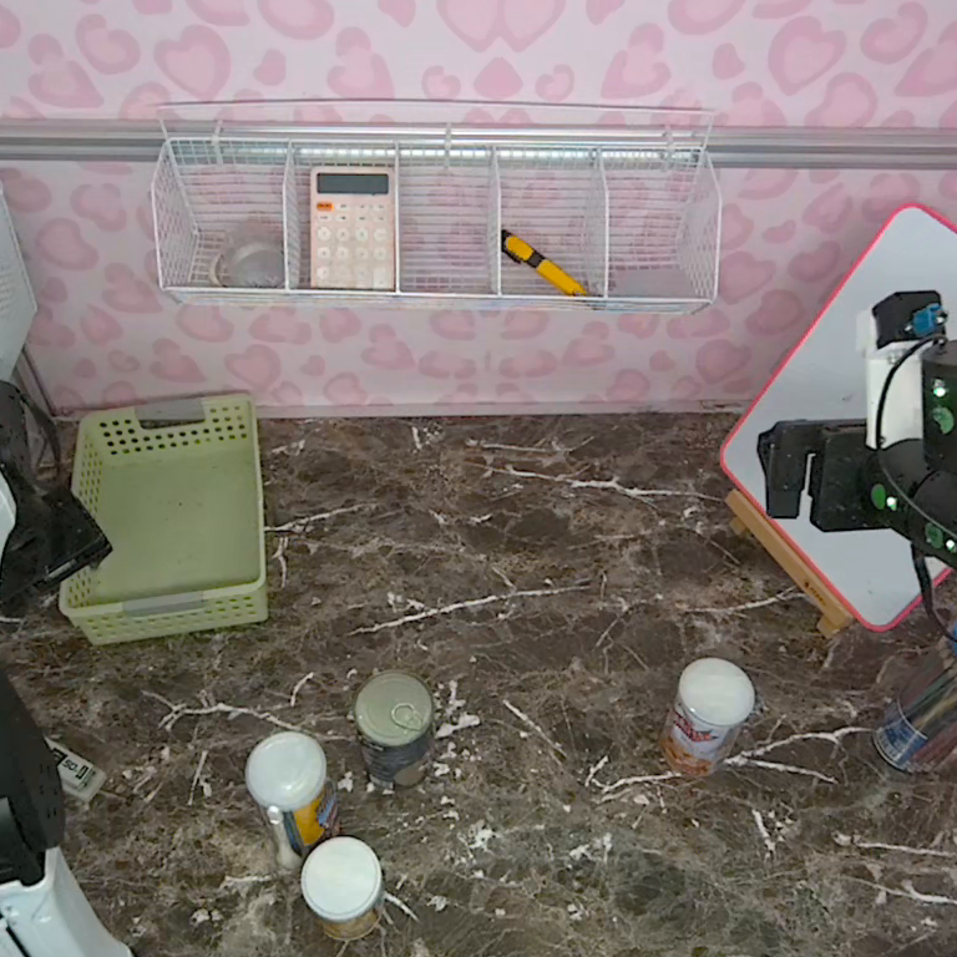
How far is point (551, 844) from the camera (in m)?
0.875
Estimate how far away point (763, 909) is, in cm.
83.6
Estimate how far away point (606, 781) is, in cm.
91.1
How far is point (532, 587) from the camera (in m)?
1.064
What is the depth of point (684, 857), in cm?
86.6
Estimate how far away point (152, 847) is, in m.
0.876
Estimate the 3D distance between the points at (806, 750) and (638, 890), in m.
0.229
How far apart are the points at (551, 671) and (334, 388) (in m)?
0.494
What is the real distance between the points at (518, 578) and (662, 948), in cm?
40.4
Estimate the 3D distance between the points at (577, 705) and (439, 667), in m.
0.150
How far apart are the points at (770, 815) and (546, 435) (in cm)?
52.9
